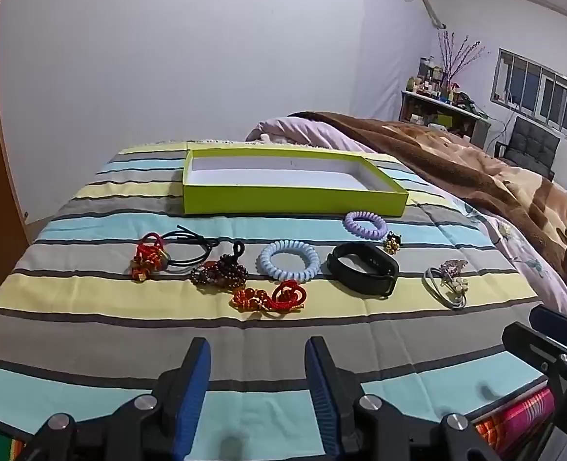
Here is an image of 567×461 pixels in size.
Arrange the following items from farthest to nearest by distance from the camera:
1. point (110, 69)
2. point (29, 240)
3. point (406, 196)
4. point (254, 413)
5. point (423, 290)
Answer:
1. point (110, 69)
2. point (29, 240)
3. point (406, 196)
4. point (423, 290)
5. point (254, 413)

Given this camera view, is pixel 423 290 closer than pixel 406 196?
Yes

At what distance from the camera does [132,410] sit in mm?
63

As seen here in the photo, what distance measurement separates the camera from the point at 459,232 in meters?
0.364

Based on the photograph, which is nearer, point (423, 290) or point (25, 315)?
point (25, 315)

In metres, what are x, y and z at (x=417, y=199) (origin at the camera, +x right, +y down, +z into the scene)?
(0.209, -0.053, 0.435)

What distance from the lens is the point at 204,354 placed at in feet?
0.336

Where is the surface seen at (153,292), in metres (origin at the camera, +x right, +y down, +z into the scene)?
(-0.098, 0.046, 0.209)

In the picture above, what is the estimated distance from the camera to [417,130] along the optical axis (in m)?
1.105

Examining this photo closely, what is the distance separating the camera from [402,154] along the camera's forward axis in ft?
2.616

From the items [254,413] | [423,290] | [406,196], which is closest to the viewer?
[254,413]

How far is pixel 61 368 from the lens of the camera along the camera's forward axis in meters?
0.134

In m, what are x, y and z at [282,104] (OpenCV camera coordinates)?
(0.008, -0.721, 1.615)

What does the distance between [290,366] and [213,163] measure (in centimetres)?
34.1

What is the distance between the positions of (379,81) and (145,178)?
216.3cm

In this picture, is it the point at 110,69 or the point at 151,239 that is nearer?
the point at 151,239

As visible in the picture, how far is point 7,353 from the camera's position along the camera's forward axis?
12.8cm

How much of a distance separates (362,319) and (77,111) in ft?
4.341

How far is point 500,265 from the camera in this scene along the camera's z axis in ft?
1.024

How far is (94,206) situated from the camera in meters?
0.308

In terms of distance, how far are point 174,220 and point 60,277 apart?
0.132 m

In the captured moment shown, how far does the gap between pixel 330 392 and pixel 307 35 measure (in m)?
1.827

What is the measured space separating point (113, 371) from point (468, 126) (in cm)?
267.8
